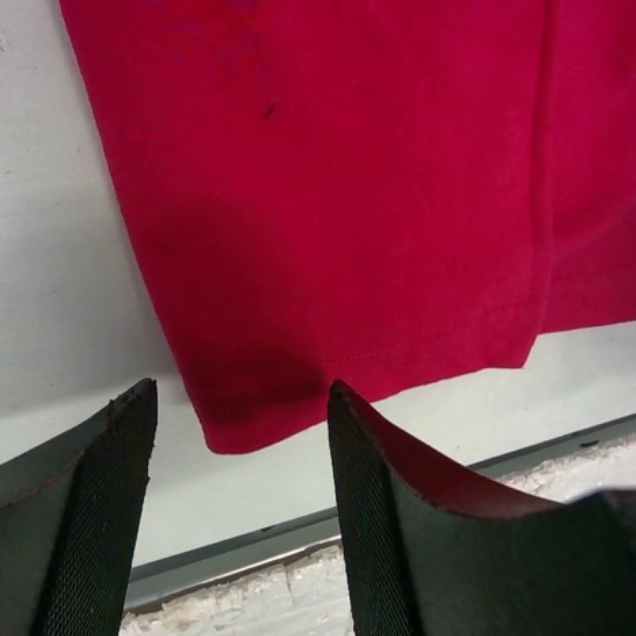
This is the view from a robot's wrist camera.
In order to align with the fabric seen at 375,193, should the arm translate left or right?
For the fabric seen at 375,193, it's right.
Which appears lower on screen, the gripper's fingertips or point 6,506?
In the picture, point 6,506 appears lower than the gripper's fingertips.
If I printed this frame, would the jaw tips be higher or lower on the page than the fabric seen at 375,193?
In the frame, the jaw tips appear lower than the fabric seen at 375,193.
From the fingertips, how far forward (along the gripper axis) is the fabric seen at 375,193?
Around 4.8 centimetres to go.
